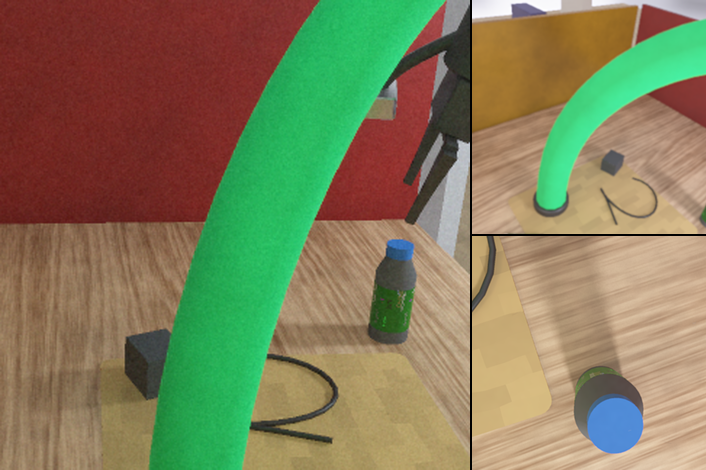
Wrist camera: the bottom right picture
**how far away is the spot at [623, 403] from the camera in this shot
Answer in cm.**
15.3 cm.

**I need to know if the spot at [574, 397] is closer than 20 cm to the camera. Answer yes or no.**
No.

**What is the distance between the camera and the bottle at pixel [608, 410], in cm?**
15.3 cm.

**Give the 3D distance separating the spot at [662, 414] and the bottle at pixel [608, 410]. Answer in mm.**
135 mm.

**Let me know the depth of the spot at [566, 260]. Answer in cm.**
26.2 cm.

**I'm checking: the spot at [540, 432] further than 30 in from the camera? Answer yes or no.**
No.

